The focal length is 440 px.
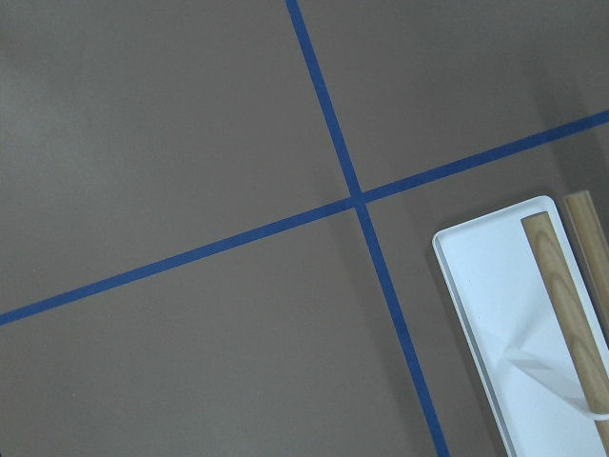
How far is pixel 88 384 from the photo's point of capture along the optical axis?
16.05 inches

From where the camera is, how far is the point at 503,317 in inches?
14.83

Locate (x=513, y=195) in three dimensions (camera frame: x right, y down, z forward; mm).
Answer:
(178, -30, 379)

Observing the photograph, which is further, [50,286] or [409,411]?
[50,286]

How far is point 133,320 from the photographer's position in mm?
405

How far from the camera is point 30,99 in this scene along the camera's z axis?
413mm

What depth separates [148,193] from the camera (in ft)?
1.325

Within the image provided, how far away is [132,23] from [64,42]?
0.223ft

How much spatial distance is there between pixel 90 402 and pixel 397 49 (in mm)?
422

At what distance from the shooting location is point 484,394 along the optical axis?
380 mm

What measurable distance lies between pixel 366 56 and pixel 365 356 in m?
0.263

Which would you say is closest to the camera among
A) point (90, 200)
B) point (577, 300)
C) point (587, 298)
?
point (577, 300)

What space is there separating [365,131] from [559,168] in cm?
16.8

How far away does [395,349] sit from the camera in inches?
15.20

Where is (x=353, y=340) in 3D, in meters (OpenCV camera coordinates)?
(0.043, 0.096, 0.389)

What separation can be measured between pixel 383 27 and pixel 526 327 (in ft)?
0.942

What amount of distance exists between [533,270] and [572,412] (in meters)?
0.124

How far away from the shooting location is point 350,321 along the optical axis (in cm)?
38.9

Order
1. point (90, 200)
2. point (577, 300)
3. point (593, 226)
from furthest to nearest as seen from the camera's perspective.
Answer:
point (90, 200) → point (593, 226) → point (577, 300)

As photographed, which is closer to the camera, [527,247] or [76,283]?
[527,247]

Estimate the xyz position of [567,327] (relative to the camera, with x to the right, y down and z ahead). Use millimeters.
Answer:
(149, 55, 250)

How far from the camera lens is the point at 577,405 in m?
0.264

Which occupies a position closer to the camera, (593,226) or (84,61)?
(593,226)
